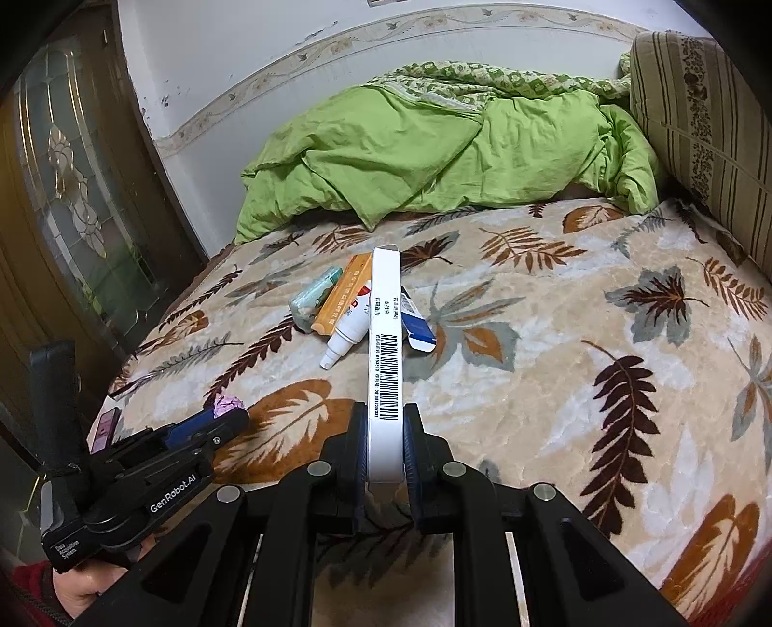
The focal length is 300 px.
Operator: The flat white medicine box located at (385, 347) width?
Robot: Something like 1.4 cm.
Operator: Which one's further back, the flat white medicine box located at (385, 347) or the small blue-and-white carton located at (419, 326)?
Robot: The small blue-and-white carton.
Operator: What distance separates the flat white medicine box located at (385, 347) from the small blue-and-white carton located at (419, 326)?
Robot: That's roughly 15.5 cm.
